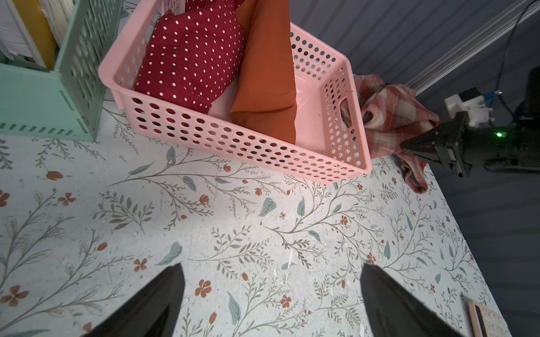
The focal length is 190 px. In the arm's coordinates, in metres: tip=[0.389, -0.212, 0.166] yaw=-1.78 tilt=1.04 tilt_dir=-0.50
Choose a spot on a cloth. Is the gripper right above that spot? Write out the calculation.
Cloth: pixel (263, 110)
Going straight down, the gripper lands at: (211, 277)
Offset right in the picture ≈ 0.034 m
Offset up in the picture ≈ 0.198 m
Picture right, in the arm's axes = (cos(yaw), sin(yaw)) = (cos(-1.78), sin(-1.78)) = (-0.208, -0.978)
Picture up, in the arm's axes = (-sin(yaw), cos(yaw)) = (0.978, -0.208)
Move = offset right × picture right + offset up × picture up = 0.034 × (-0.208, -0.978) + 0.198 × (0.978, -0.208) = (0.187, -0.074) m
Goal = tip + move = (0.389, -0.212) + (0.187, -0.074) = (0.576, -0.286) m
Length of the move = √(0.187² + (-0.074)²) = 0.201 m
Lined up (within 0.02 m)? 0.201 ≥ 0.02, so no
